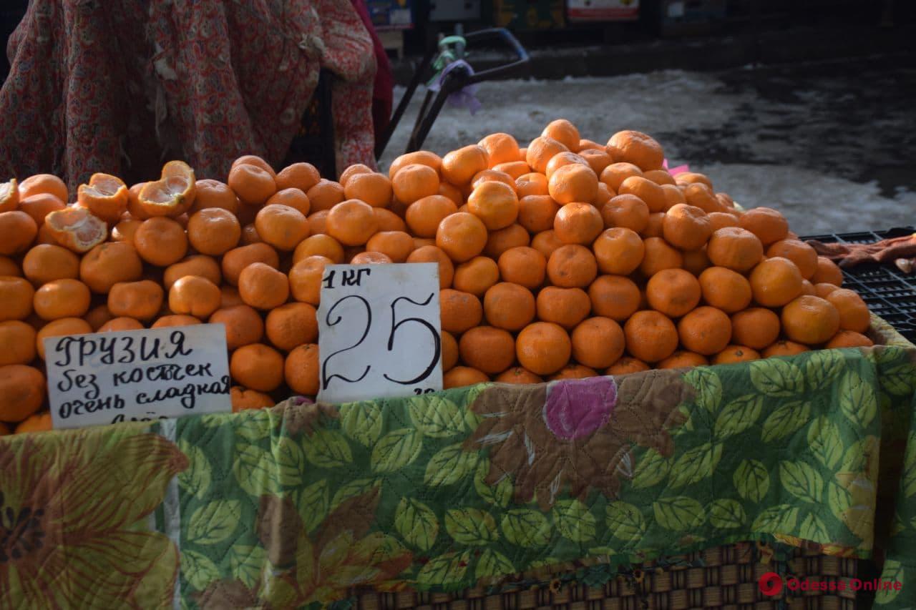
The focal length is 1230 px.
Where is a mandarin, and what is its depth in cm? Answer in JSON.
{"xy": [562, 306], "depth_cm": 136.2}
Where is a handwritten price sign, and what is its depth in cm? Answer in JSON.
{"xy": [137, 375], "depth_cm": 127.4}
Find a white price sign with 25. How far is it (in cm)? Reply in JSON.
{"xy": [378, 331], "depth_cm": 132.4}
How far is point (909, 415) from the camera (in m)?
1.367
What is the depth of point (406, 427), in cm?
126.8
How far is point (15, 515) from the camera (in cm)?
121.5
